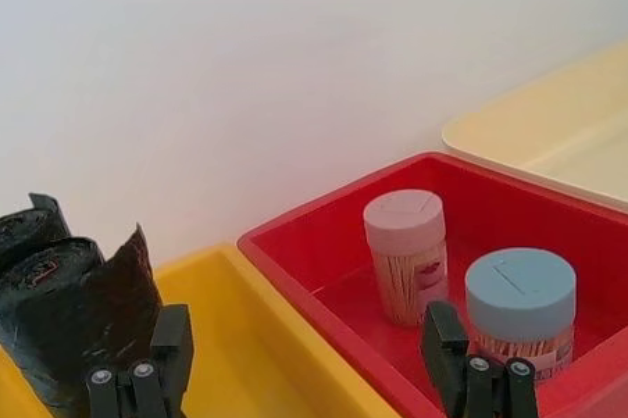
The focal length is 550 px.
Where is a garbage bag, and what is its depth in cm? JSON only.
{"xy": [60, 311], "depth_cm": 18.7}
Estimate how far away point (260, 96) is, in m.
0.445
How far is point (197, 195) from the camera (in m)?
0.453
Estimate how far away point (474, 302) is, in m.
0.258
